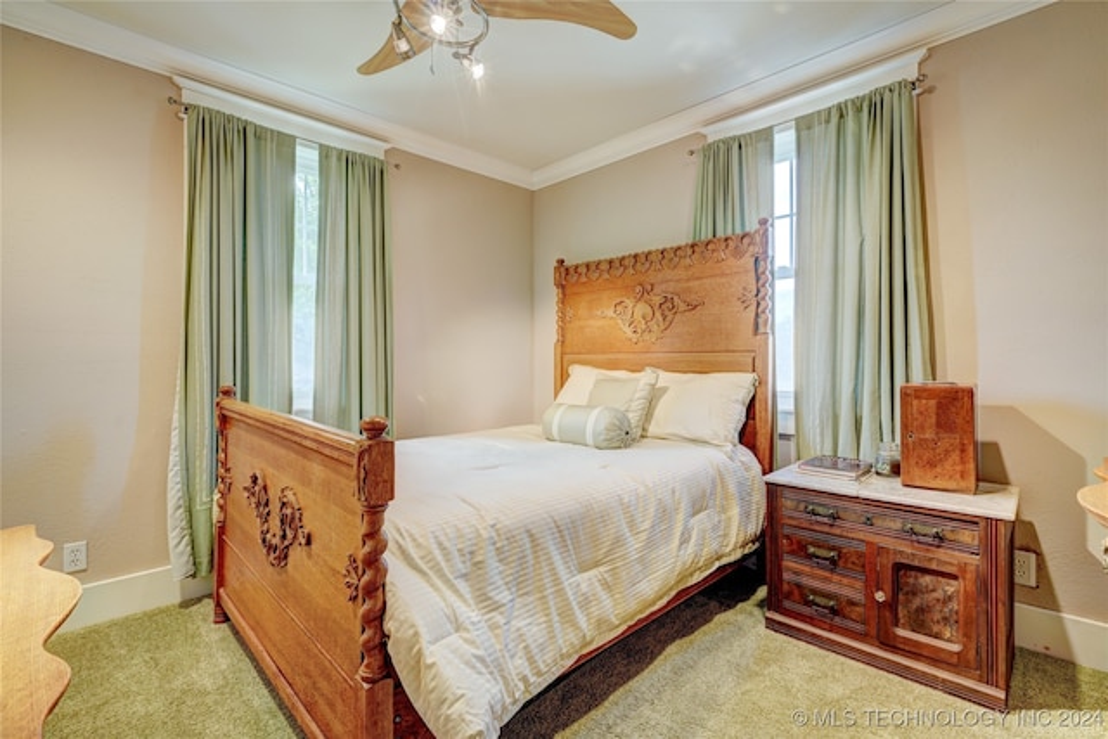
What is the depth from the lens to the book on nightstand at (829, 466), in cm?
216.8
